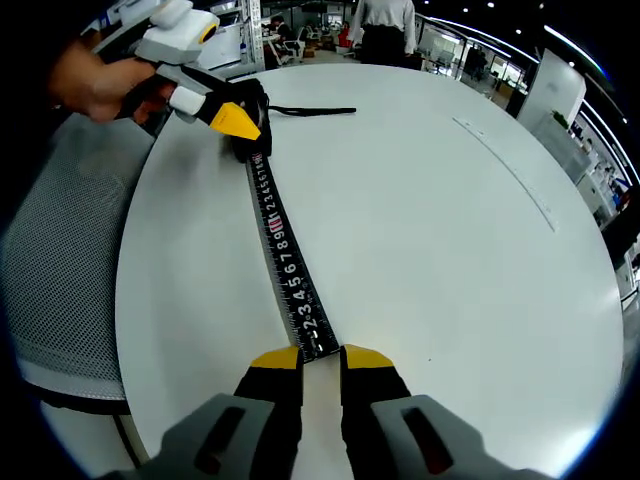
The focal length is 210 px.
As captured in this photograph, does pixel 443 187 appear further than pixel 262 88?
Yes

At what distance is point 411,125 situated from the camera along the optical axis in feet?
0.873

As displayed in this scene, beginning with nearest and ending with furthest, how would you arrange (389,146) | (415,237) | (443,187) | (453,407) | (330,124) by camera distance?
(453,407), (415,237), (443,187), (389,146), (330,124)

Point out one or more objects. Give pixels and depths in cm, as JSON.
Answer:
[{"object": "blade", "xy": [282, 251], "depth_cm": 14.9}]

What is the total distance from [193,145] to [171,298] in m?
0.230

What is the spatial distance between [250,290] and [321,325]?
5.8 cm

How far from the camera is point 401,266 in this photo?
15.3 centimetres

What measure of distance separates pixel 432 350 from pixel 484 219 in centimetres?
15.4

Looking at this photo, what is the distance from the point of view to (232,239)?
0.164m

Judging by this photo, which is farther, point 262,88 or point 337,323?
point 262,88

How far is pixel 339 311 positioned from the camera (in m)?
0.137

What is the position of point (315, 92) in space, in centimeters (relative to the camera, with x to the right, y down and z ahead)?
(-1.4, -29.4, 32.4)

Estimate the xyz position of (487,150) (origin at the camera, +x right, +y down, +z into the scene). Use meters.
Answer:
(0.290, -0.171, 0.259)

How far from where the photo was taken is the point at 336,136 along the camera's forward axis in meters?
0.237

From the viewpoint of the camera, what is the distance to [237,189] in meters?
0.192

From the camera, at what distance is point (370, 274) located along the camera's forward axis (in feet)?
0.493

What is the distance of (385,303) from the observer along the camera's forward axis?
140mm

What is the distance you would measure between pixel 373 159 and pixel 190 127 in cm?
32.1
